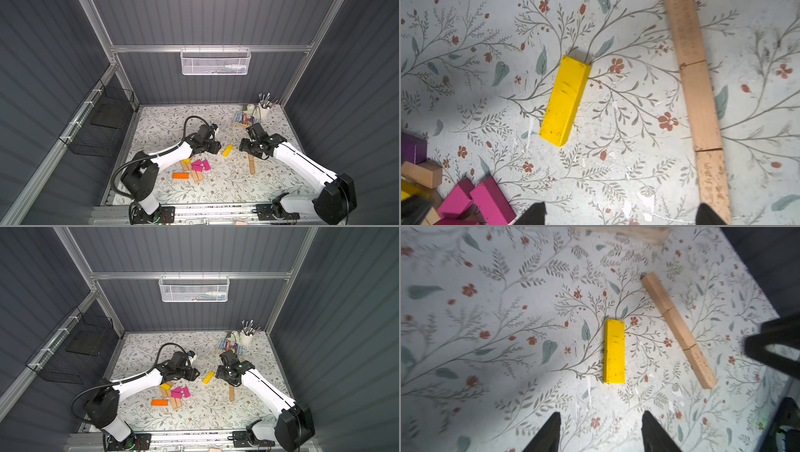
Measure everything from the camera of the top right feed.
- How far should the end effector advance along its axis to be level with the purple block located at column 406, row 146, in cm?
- about 16.4 centimeters
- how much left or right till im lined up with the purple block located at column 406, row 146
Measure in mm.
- left by 307 millimeters
